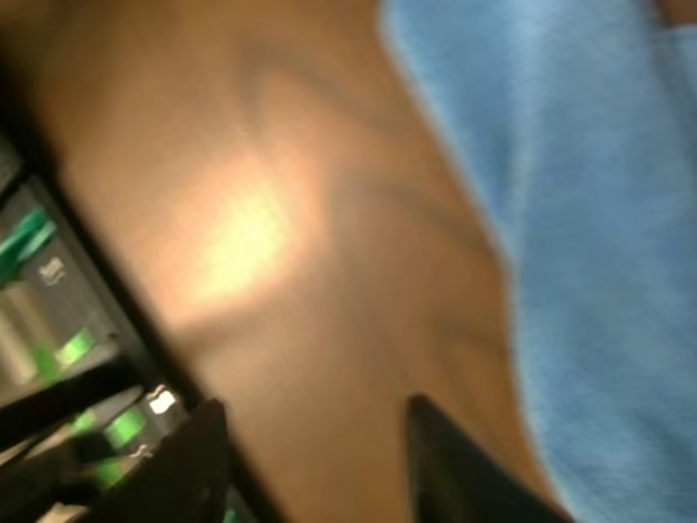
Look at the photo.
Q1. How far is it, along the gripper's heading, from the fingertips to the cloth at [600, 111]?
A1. Estimated 15.7 centimeters.

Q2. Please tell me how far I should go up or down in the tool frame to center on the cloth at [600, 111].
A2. The gripper should go 4.4 centimeters up.

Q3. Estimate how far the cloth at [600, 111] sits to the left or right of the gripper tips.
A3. It's 13.6 centimeters to the right.

